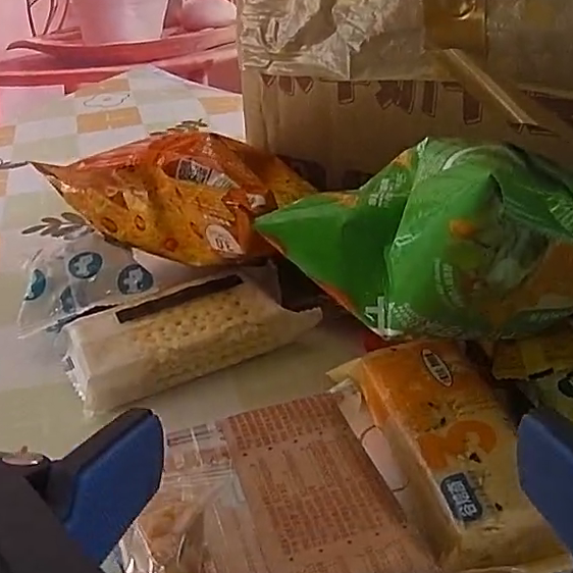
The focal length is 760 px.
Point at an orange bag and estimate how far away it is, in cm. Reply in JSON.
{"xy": [178, 197], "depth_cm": 31.3}
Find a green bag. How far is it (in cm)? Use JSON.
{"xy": [465, 255], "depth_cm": 22.6}
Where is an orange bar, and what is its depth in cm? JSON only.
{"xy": [465, 467], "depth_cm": 22.6}
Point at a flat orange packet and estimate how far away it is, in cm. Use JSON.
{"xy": [311, 520], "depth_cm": 18.9}
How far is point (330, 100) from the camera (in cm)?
36.3
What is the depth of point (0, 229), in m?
0.445
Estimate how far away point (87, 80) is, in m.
1.003
